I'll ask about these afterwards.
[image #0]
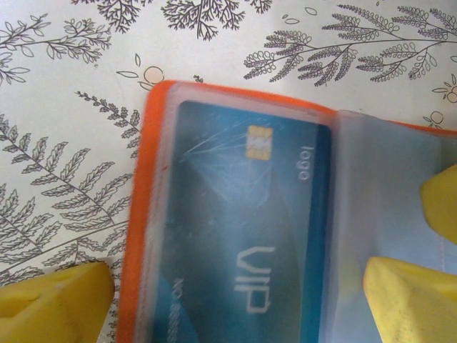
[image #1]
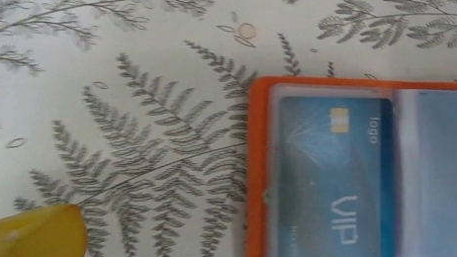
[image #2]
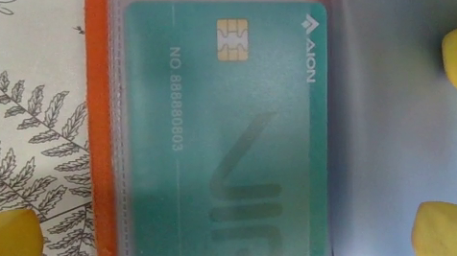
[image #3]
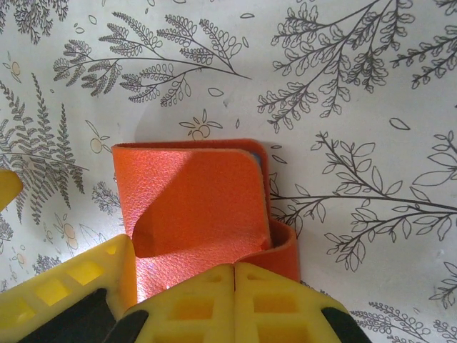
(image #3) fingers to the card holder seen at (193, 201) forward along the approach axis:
0.8 inches.
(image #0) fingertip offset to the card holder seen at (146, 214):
Left by 1.1 inches; up by 0.9 inches; forward by 0.1 inches.
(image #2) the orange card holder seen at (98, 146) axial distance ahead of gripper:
0.8 inches.
